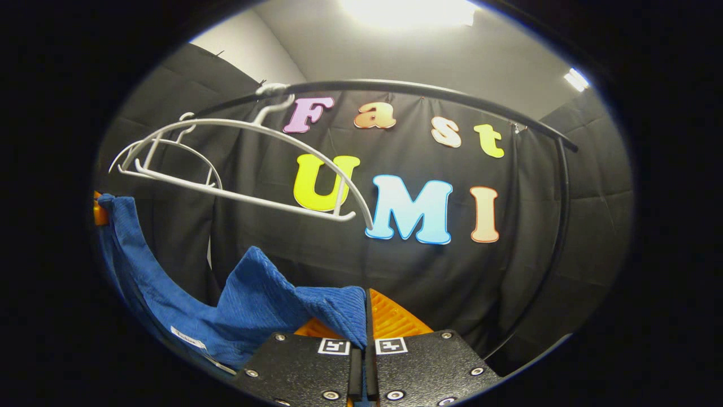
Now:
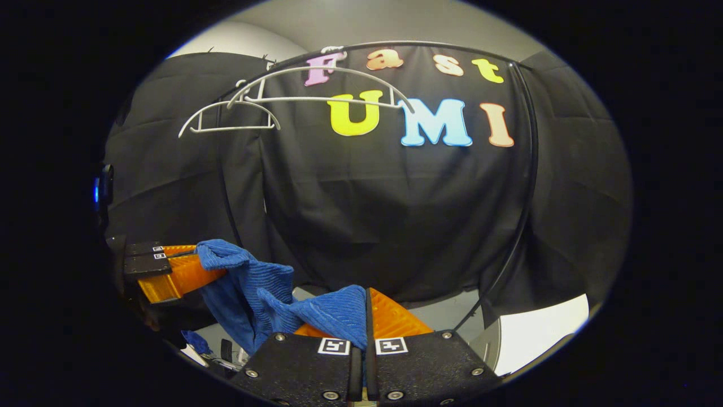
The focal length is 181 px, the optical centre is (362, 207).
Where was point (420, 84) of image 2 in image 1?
[407, 156]
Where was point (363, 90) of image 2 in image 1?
[340, 153]
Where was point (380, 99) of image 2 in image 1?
[356, 170]
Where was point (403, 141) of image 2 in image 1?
[368, 232]
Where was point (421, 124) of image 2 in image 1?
[394, 212]
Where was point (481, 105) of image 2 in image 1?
[471, 189]
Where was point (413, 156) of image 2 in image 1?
[377, 250]
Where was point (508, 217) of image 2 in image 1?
[475, 316]
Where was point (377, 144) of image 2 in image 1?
[337, 227]
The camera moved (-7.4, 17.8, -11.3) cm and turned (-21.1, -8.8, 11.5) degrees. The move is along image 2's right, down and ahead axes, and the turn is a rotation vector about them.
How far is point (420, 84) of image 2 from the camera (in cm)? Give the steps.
In image 1: (407, 156)
Lens distortion: too large to triangulate
Depth ≈ 72.4 cm
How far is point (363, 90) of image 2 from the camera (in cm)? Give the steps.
In image 1: (340, 153)
Lens distortion: too large to triangulate
Depth ≈ 79.9 cm
